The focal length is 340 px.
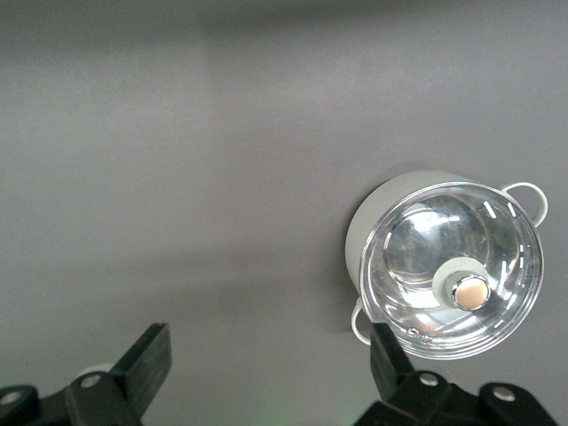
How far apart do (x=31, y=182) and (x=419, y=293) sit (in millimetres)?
658

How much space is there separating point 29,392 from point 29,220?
599 millimetres

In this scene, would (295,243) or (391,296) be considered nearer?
(391,296)

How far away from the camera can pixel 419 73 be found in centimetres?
52.2

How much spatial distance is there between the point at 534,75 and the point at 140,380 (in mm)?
647

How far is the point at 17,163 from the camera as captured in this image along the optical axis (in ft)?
1.834

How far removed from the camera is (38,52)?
52.4cm

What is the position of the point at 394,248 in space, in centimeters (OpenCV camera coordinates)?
(17.0, 5.3, 54.0)

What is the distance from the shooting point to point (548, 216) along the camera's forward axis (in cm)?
56.5

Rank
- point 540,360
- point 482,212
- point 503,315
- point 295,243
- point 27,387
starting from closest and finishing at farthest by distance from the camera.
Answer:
point 27,387 → point 503,315 → point 482,212 → point 295,243 → point 540,360

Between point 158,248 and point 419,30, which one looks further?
point 158,248

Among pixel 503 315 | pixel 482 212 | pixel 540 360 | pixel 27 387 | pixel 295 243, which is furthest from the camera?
pixel 540 360

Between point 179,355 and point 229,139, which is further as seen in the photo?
point 179,355

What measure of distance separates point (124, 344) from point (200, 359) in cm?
14.0

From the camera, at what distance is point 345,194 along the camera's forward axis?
22.14 inches

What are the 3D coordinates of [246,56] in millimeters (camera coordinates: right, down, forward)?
(-61, -241, 521)

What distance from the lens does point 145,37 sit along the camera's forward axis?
0.517m

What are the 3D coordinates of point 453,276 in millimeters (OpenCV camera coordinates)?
(201, 74, 409)

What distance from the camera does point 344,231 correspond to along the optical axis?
1.887ft

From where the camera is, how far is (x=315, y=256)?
584mm

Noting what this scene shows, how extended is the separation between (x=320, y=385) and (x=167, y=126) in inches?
20.96

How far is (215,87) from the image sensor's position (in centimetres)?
53.0

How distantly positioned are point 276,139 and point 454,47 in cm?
30.3
